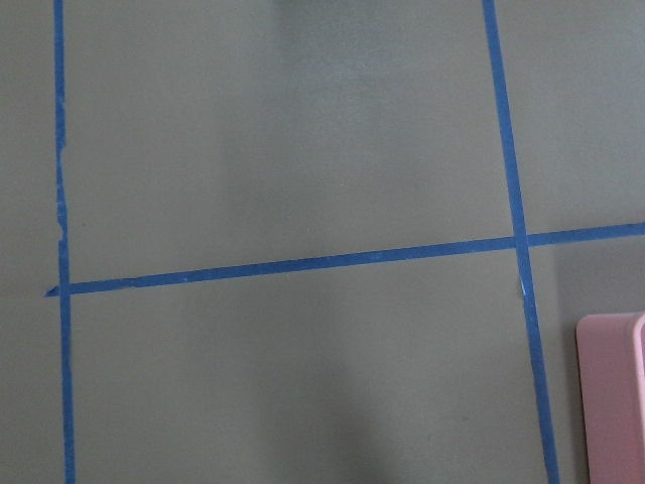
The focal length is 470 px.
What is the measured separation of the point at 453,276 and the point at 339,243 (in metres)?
0.100

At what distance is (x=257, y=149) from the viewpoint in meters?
0.419

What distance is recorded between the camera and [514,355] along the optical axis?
15.08 inches

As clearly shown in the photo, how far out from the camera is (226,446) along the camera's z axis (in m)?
0.396

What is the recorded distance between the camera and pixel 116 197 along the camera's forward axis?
0.427 meters

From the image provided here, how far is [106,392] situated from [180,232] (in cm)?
15.5

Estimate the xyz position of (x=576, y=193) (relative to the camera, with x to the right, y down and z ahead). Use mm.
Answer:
(212, -40, 390)

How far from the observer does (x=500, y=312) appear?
0.387 m

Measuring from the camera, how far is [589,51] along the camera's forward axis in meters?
0.399

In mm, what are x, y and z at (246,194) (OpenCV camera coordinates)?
(-69, -41, 416)

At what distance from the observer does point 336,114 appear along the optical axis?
0.415m

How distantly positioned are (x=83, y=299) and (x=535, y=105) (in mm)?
434

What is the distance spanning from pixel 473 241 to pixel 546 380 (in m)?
0.127

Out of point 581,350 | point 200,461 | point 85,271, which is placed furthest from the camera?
point 85,271

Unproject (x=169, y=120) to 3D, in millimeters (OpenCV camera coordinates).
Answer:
(-142, -110, 429)

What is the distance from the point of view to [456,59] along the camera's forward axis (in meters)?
0.409

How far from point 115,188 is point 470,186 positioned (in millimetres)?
318

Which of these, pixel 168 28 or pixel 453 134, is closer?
pixel 453 134

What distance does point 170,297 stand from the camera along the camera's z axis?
41.3 cm

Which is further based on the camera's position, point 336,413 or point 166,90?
point 166,90

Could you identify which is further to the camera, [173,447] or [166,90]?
[166,90]

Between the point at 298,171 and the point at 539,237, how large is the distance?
0.212 meters

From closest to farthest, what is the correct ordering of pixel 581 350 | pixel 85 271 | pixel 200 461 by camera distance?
pixel 581 350 < pixel 200 461 < pixel 85 271
